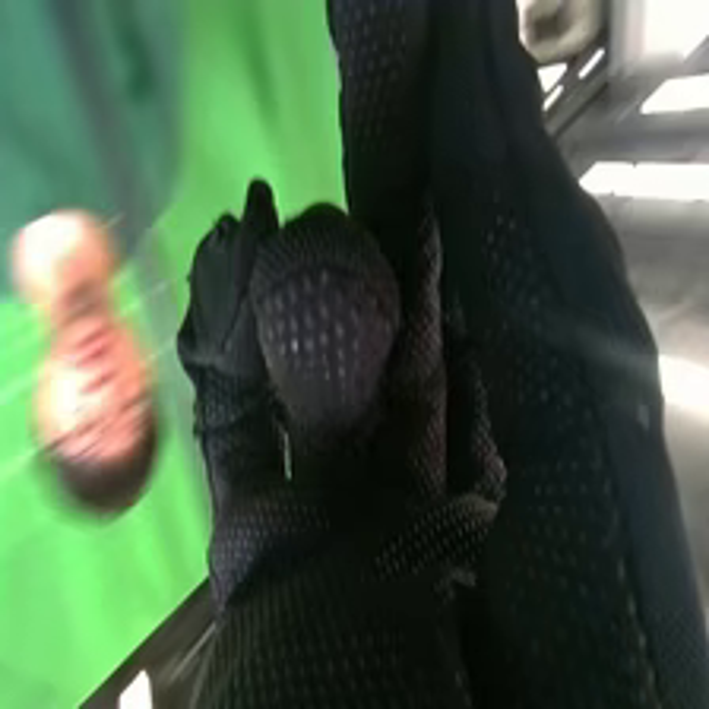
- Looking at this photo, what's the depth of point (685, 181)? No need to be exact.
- 2701 mm.
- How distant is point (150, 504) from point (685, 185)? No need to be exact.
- 3641 mm.
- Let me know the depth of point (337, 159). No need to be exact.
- 1272 mm.
